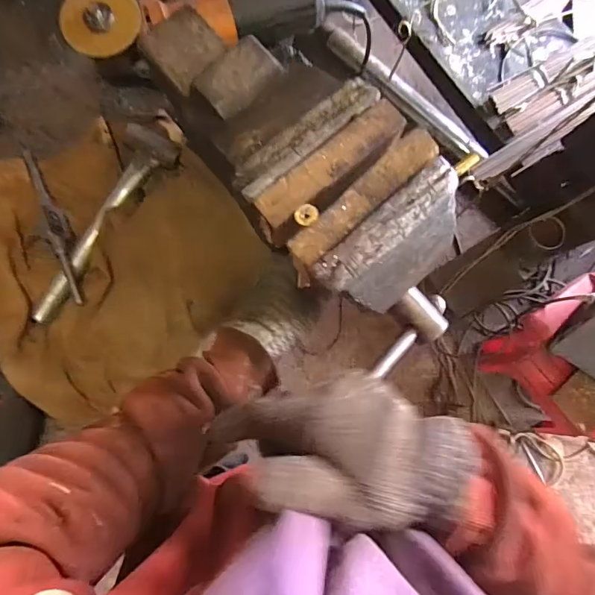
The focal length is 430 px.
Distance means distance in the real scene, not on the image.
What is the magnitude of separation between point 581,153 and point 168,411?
1.106 metres

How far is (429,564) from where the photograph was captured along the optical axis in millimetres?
240

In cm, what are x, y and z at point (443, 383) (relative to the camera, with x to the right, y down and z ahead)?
(43.3, 25.6, 126.9)

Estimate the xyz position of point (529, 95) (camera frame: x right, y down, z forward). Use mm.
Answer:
(538, -469, 989)

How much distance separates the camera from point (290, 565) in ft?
0.631

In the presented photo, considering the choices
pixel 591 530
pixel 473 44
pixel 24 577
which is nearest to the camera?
pixel 24 577

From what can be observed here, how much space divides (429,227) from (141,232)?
29.3 cm

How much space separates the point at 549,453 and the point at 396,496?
1241 mm

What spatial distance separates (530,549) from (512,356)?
98.9 cm

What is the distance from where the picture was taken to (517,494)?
0.933ft

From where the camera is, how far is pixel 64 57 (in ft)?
1.672

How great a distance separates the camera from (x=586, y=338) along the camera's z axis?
1.012 metres

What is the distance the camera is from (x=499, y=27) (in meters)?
1.003

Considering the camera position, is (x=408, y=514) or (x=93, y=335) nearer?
(x=408, y=514)

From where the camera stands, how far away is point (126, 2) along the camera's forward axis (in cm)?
42.6

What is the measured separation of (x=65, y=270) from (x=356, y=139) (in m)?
0.332

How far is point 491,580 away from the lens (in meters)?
0.263

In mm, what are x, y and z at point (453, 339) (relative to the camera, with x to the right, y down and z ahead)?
(477, 129, 1302)

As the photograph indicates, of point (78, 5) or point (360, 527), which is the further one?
point (78, 5)

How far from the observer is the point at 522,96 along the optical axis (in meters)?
0.991

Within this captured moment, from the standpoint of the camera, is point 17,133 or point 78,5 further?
point 17,133

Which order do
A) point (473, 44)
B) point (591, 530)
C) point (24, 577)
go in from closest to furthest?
1. point (24, 577)
2. point (473, 44)
3. point (591, 530)

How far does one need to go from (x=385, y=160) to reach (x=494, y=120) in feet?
2.873
